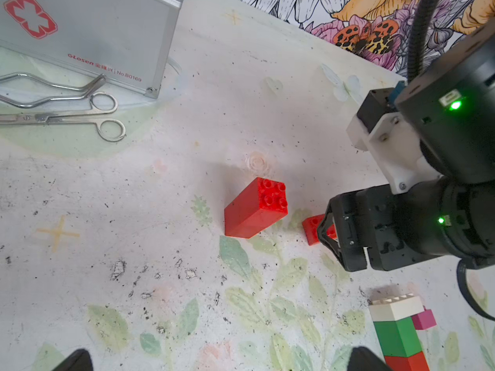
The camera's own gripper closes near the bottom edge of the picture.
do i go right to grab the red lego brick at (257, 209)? yes
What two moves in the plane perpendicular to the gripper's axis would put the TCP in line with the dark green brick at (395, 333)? 21.1 cm right; 18.0 cm down
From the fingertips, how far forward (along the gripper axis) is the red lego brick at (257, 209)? 15.7 cm
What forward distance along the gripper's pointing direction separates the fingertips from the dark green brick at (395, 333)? 16.6 cm
